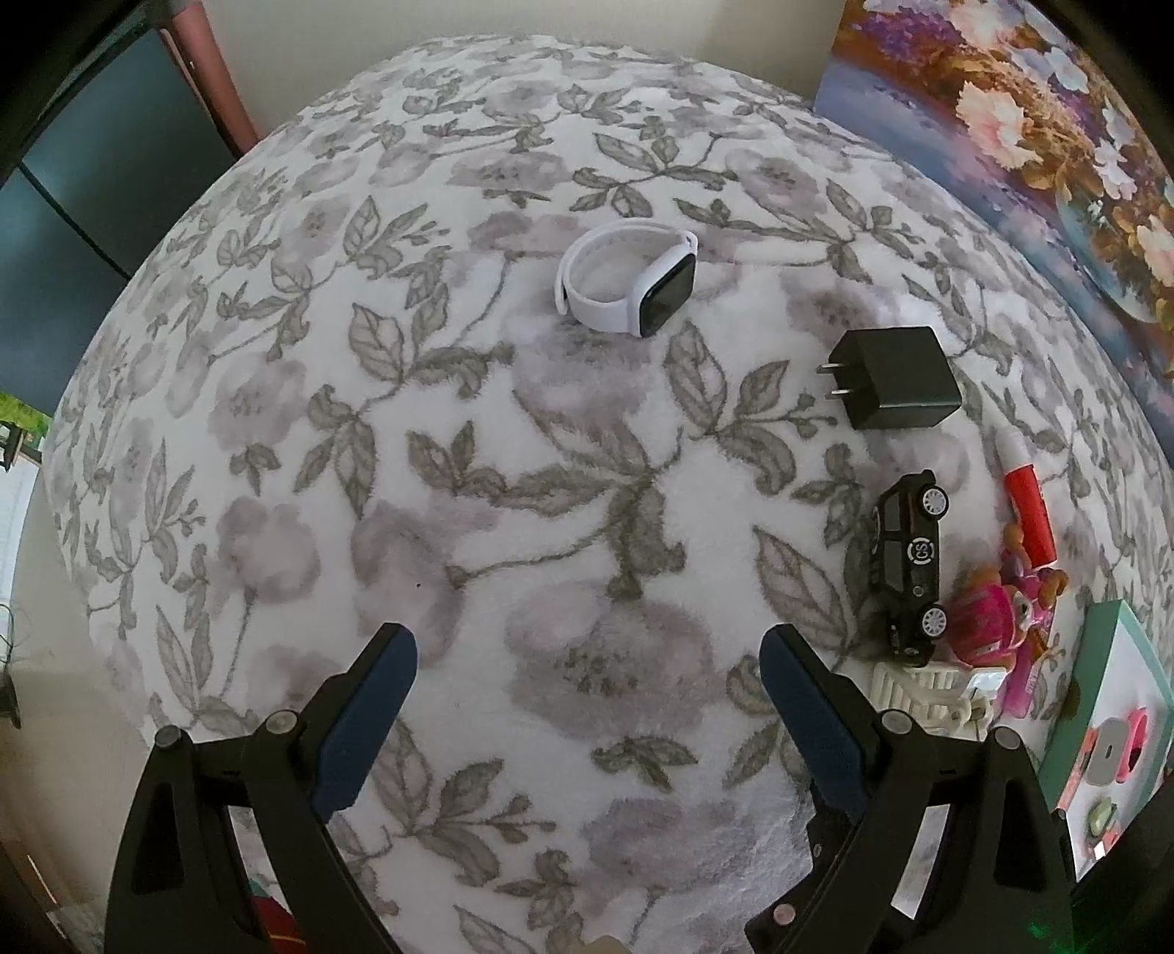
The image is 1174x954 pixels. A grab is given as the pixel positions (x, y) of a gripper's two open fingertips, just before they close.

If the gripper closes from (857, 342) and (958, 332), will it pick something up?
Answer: No

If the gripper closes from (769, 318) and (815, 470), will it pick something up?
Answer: No

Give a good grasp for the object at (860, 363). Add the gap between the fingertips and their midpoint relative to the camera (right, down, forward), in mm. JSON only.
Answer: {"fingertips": [[867, 318], [916, 462]], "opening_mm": 74, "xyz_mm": [141, -54, 166]}

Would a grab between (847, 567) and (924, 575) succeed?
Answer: Yes

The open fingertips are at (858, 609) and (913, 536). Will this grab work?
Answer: No

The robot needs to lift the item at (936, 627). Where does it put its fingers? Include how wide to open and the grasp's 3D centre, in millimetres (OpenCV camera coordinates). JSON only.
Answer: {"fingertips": [[892, 685], [897, 467]], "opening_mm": 89, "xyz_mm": [125, 27, 145]}

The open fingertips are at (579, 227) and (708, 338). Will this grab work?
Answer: Yes

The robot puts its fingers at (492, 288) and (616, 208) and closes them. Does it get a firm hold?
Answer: No

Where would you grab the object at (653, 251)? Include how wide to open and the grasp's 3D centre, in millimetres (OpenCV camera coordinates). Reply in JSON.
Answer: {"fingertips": [[533, 280], [717, 294]], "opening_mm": 81, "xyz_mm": [18, -96, 179]}

